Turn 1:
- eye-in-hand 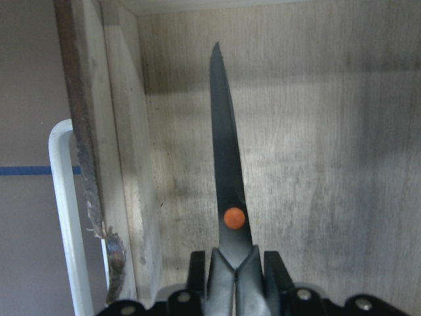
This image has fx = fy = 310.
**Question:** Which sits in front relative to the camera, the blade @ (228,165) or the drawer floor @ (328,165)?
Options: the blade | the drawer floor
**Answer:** the blade

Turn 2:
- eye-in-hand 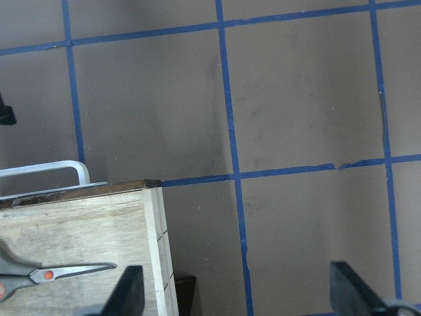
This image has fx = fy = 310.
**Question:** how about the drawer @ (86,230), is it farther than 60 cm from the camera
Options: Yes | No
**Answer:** No

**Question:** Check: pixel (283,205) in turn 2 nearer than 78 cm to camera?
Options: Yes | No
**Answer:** Yes

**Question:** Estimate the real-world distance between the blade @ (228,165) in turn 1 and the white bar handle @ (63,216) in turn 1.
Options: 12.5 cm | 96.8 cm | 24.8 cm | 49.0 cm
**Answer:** 12.5 cm

